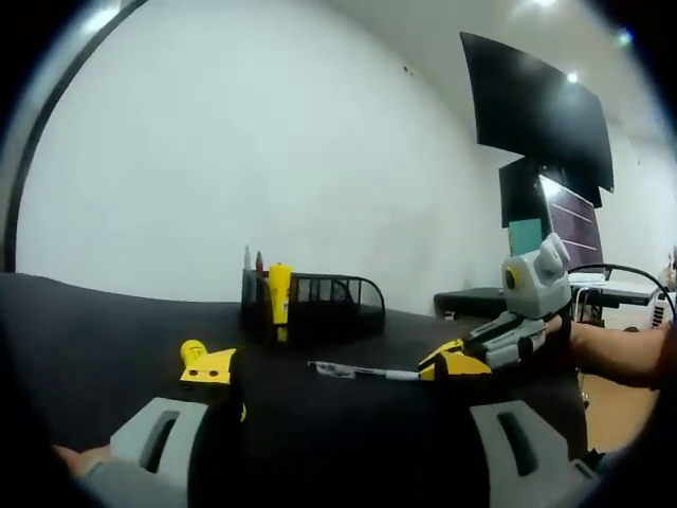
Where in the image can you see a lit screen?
(570,228)

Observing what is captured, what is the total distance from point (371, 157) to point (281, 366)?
2.866 feet

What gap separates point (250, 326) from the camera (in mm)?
349

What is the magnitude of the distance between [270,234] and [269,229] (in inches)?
0.62

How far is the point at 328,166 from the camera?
0.75 meters

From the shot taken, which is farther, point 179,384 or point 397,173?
point 397,173

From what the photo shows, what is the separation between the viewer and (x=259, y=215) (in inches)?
23.65

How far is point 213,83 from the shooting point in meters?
0.46

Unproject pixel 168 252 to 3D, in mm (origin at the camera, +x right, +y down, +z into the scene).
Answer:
(-434, -4, 432)

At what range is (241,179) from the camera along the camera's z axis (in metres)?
0.56

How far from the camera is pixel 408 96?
3.638 feet

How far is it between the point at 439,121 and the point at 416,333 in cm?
153.3

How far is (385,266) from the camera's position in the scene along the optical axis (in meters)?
0.92

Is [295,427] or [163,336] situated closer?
[295,427]

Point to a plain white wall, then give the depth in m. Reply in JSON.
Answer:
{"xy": [264, 159], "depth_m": 0.603}

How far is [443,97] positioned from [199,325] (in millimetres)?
2095

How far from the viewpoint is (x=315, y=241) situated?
72.2 centimetres

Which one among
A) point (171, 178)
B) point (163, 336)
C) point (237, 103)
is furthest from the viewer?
point (237, 103)

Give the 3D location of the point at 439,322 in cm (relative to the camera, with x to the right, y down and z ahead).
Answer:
(22.9, 16.3, 48.2)
